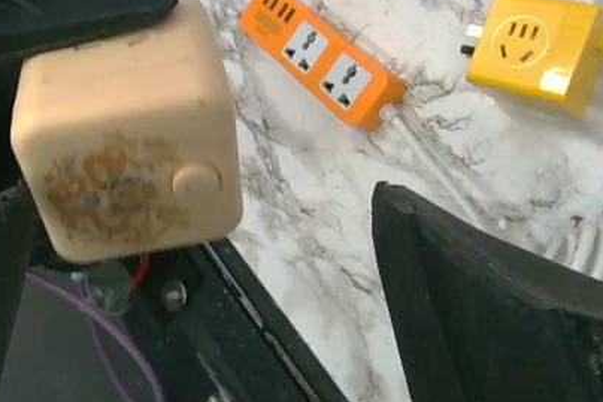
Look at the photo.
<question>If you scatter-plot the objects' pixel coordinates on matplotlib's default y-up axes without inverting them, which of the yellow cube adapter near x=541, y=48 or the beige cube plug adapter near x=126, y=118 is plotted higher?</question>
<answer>the beige cube plug adapter</answer>
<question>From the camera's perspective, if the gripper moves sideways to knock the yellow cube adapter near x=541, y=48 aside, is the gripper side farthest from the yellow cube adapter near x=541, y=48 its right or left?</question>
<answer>left</answer>
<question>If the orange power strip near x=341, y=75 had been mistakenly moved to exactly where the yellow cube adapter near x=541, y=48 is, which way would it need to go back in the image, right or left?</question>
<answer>left</answer>
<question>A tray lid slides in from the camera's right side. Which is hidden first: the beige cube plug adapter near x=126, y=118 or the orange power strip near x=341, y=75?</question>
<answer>the orange power strip</answer>
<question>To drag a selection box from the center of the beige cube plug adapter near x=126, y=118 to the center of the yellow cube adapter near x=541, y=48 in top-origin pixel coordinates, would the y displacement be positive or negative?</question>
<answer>negative</answer>
